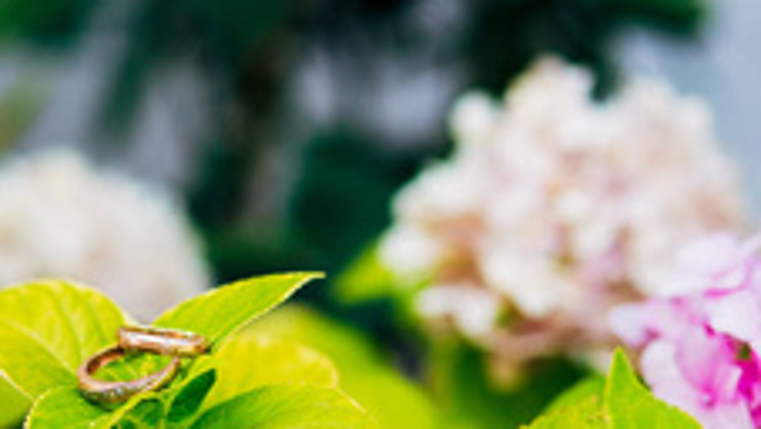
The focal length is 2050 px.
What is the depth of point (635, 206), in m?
0.779
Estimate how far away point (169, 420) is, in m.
0.463
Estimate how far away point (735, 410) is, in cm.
49.6
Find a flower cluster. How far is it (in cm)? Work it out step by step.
Location: (558, 212)
Opposite edges: (417, 296), (709, 129)
Apparent size = sqrt((709 - 417)^2 + (296 - 129)^2) = 336 px
Physical size: about 13.0 cm
Distance = focal length * physical size / apparent size = 2050 * 13.0 / 336 = 79.3 cm
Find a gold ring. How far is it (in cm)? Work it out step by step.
Location: (119, 383)
Opposite edges: (78, 377), (176, 373)
Apparent size = sqrt((176 - 78)^2 + (377 - 373)^2) = 98 px
Physical size: about 2.1 cm
Distance = focal length * physical size / apparent size = 2050 * 2.1 / 98 = 43.9 cm
